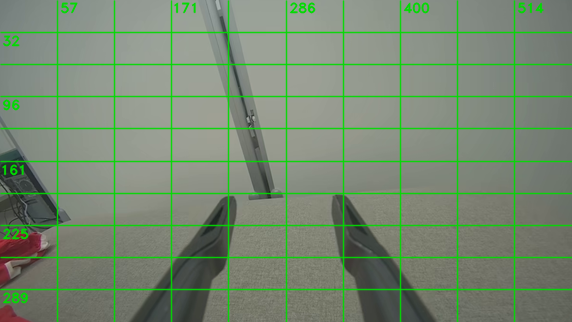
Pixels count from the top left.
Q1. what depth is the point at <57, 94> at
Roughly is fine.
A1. 768 millimetres

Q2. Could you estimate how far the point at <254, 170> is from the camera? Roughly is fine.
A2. 752 millimetres

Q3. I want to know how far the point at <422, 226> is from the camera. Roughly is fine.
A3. 306 millimetres

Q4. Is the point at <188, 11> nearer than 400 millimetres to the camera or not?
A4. no

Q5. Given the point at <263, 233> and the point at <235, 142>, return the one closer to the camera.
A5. the point at <263, 233>

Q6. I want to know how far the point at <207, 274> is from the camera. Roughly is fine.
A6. 72 millimetres

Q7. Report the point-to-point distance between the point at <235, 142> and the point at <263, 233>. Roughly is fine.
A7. 427 millimetres

